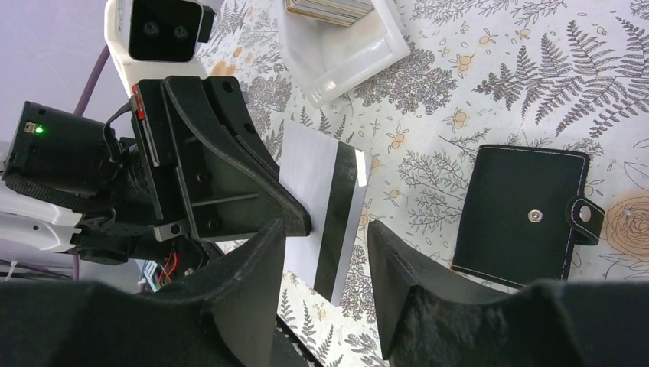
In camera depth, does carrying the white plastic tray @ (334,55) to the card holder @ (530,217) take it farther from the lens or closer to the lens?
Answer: closer
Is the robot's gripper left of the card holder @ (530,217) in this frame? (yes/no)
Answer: Yes.
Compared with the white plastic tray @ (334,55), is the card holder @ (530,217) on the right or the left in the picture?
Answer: right
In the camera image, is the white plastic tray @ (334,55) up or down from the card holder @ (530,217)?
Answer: up
